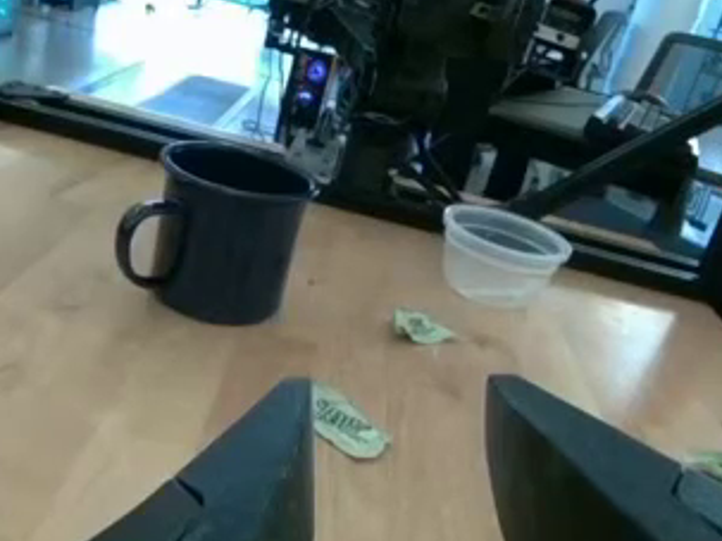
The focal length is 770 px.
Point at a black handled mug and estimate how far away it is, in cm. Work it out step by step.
Location: (234, 199)
Endpoints: (134, 205), (291, 255)
Apparent span = sqrt((291 - 134)**2 + (255 - 205)**2) = 165 px
True span ~ 10.1 cm
Depth = focal length * true span / apparent span = 770 * 10.1 / 165 = 47.1 cm
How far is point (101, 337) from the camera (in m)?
0.443
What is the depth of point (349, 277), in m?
0.608
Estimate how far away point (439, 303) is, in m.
0.605
